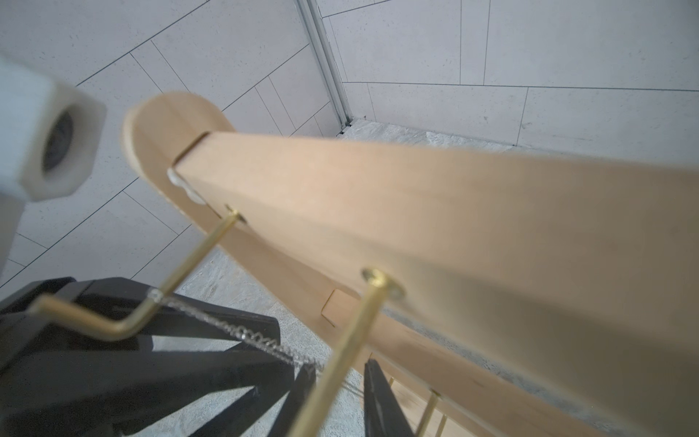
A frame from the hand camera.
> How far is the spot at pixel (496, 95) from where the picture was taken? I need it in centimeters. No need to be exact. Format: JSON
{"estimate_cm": 38}
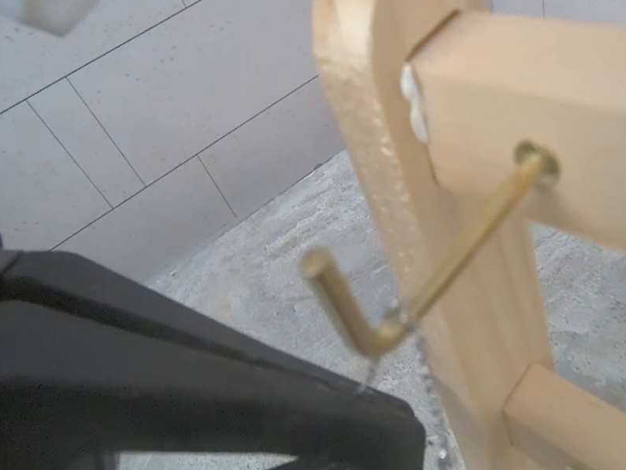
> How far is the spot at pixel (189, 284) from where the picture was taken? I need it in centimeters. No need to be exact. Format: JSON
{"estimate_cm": 53}
